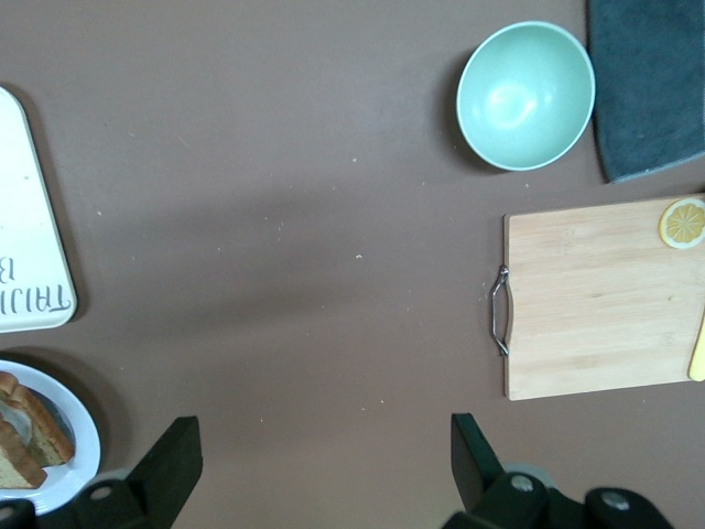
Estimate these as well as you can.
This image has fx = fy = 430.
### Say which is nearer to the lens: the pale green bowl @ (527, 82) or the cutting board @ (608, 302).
the pale green bowl

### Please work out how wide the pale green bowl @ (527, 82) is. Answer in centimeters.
12.9 centimeters

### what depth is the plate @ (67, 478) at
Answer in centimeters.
53.3 centimeters

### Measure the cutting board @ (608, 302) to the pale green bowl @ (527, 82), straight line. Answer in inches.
10.9 inches

